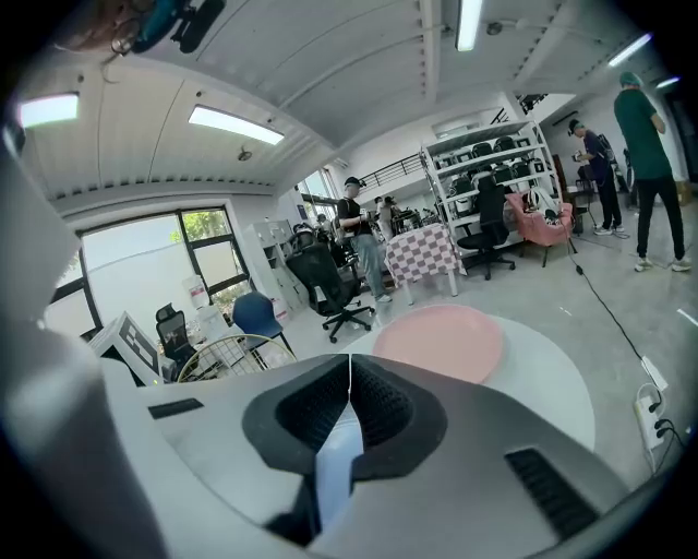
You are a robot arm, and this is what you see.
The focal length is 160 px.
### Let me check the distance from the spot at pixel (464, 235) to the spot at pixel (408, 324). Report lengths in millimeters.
It comes to 2355 millimeters.

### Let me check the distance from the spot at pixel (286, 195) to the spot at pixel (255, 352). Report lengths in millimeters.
It comes to 4163 millimeters.

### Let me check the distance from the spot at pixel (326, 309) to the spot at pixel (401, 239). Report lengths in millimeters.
It comes to 1029 millimeters.

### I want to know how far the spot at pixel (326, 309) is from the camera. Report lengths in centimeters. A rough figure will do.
The spot at pixel (326, 309) sits about 158 centimeters away.

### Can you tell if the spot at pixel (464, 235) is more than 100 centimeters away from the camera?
Yes.

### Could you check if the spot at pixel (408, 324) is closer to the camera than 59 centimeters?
Yes.

